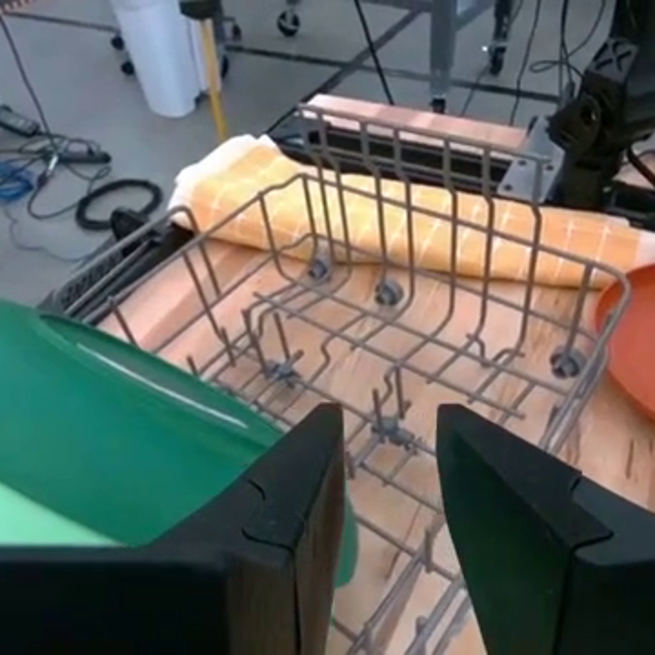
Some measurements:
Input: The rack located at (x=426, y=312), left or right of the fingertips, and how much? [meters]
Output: From here, 0.069 meters to the right.
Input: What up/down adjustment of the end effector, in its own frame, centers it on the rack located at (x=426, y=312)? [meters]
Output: You'd move 0.113 meters down.
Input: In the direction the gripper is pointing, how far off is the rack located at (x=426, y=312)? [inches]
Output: 16.7 inches along the approach axis.
